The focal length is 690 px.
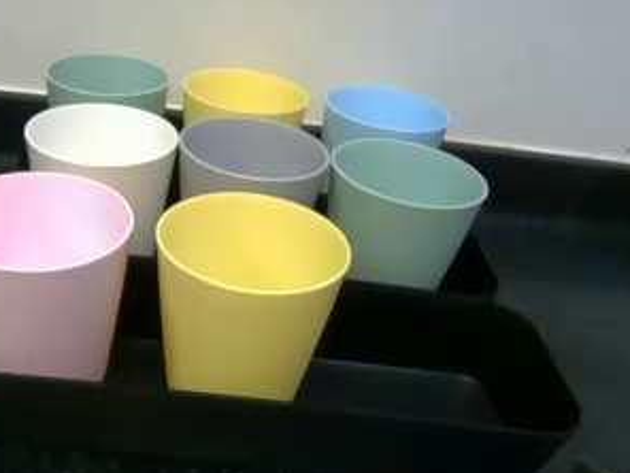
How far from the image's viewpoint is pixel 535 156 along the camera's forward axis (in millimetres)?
506

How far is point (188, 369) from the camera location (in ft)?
0.878

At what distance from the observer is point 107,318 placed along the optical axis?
0.262m

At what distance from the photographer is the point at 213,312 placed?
24.5 centimetres

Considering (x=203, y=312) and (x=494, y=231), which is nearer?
(x=203, y=312)

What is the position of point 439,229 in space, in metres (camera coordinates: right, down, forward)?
(0.055, -0.003, 0.333)

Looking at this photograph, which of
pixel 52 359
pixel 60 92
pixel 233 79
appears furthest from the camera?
pixel 233 79

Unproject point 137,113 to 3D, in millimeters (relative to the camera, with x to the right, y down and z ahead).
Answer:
(-93, -64, 353)

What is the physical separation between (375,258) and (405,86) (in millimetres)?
183

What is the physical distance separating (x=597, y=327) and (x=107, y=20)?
35.4 cm

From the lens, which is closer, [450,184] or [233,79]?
[450,184]

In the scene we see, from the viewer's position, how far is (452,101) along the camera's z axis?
0.494 m

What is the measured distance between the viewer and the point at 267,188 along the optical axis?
318mm

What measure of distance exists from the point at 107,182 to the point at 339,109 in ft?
0.544

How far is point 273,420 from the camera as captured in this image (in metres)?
0.262

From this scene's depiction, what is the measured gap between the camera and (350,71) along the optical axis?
47.6 cm

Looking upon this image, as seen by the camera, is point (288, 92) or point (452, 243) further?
point (288, 92)

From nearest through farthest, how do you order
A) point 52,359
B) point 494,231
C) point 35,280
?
point 35,280 < point 52,359 < point 494,231

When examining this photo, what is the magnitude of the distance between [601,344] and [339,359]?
161 millimetres

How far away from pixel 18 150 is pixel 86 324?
0.853 ft

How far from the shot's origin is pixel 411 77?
483mm

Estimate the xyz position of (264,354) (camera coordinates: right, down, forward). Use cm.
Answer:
(-1.9, 4.4, 25.7)

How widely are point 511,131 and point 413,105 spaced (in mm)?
99
